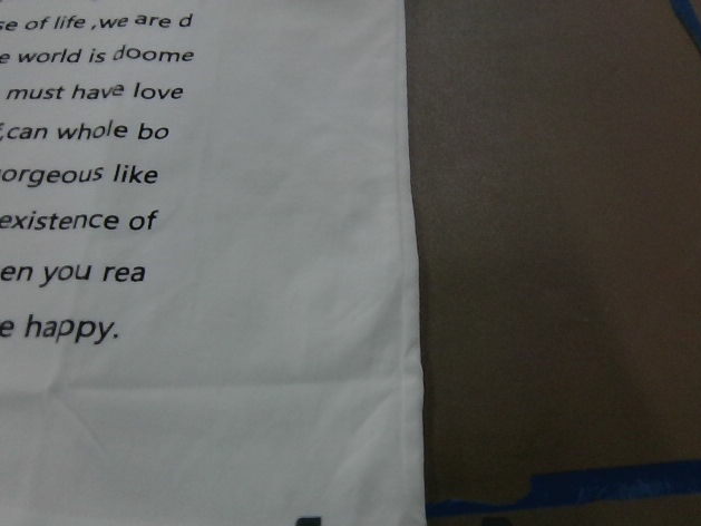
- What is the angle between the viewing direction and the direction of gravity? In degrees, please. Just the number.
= 24
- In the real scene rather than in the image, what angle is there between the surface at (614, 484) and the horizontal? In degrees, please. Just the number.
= 0
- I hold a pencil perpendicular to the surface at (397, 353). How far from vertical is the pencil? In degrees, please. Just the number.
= 1
